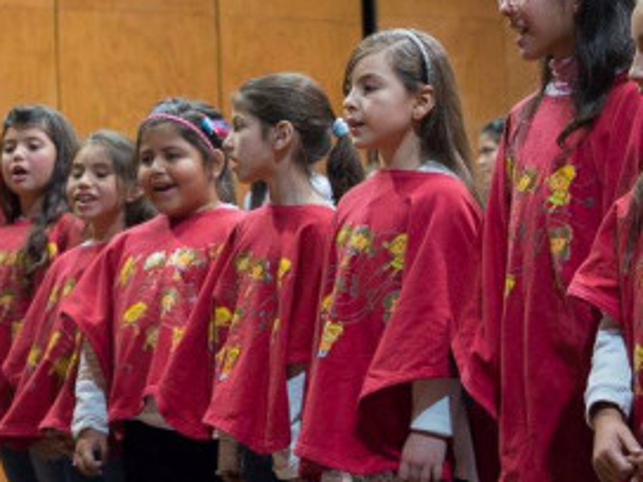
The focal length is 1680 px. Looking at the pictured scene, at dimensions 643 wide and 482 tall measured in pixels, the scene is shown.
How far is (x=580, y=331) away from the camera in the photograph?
2.68 meters

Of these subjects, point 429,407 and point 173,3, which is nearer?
point 429,407

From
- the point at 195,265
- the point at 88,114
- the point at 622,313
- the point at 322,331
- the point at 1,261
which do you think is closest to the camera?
the point at 622,313

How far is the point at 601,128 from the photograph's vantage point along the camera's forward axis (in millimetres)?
2727

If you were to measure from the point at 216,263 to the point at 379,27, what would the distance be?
4.91m

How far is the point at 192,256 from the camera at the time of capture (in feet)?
12.0

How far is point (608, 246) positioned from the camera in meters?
2.58

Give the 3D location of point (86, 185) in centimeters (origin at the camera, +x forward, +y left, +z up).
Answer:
(407, 57, 14)

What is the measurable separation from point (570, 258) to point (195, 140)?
1.28m

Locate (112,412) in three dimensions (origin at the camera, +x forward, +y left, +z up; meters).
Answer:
(3.63, 0.45, -0.37)

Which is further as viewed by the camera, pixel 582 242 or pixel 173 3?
pixel 173 3

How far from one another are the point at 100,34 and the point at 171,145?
4.18 m

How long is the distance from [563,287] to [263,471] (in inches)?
35.0

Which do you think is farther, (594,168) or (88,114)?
(88,114)

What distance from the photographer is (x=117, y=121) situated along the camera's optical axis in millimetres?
7735

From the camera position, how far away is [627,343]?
254 cm

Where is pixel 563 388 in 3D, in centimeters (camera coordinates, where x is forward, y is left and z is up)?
(267, -38, -23)

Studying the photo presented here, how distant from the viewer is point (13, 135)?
432 centimetres

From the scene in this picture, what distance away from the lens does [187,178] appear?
12.3 ft

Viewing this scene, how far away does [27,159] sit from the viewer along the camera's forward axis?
4.33 meters

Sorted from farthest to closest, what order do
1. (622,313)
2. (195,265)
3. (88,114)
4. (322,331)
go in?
(88,114) > (195,265) > (322,331) > (622,313)

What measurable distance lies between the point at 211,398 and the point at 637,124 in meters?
1.18

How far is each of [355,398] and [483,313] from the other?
0.94 ft
